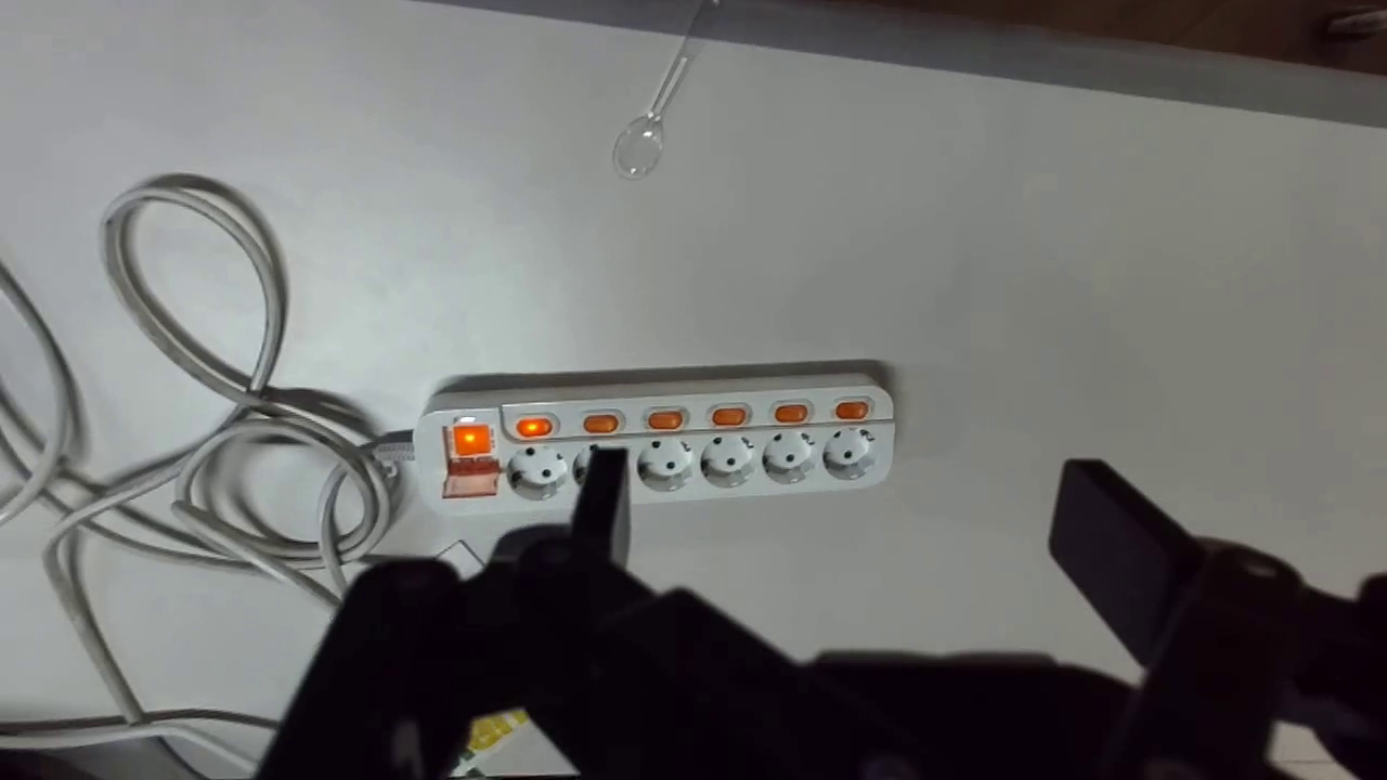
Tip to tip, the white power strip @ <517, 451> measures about 0.31 m.
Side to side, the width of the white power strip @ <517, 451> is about 0.08 m.
